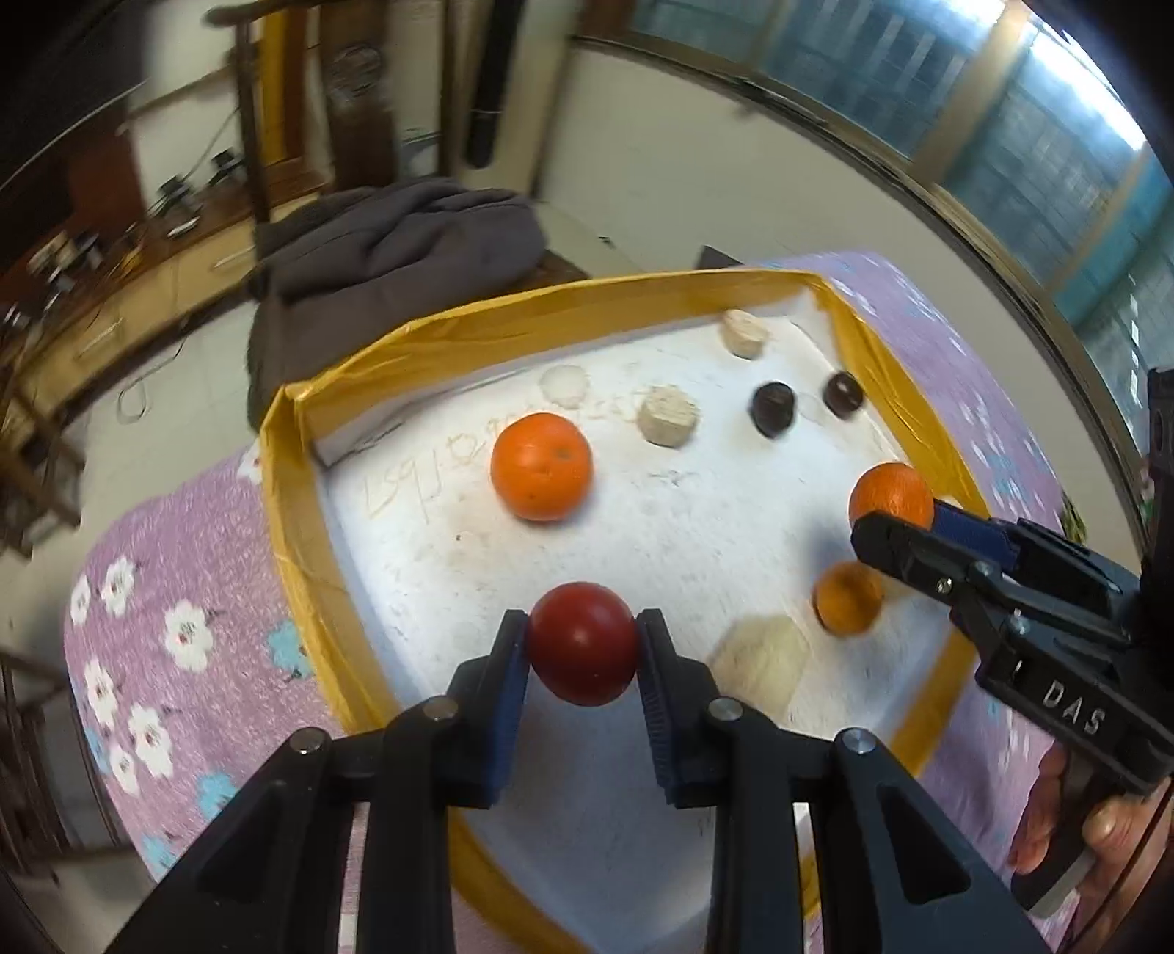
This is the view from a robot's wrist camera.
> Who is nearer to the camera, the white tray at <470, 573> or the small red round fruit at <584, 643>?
small red round fruit
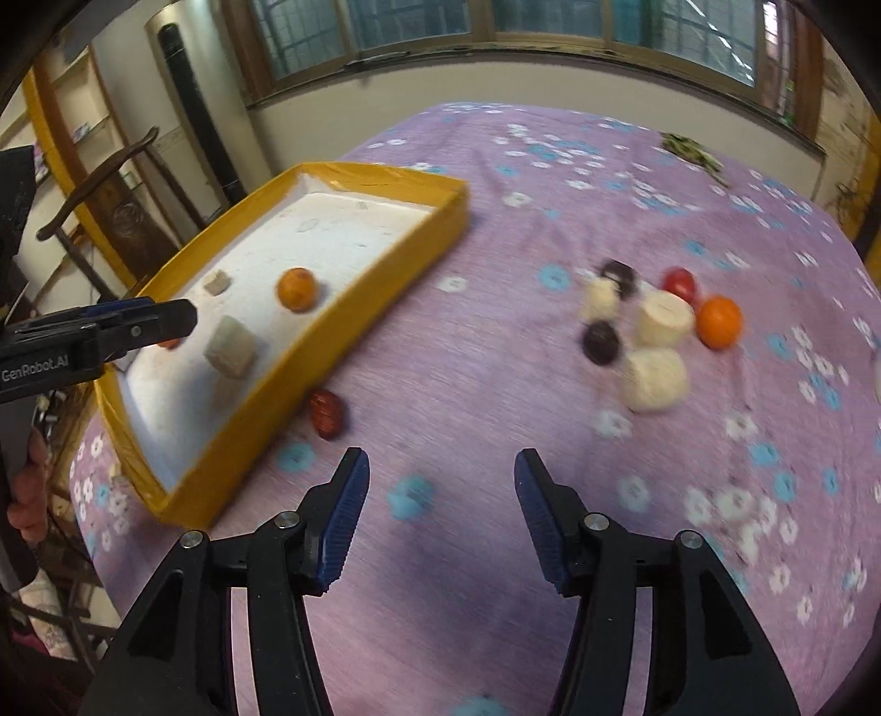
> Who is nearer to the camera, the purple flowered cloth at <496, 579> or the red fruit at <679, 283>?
purple flowered cloth
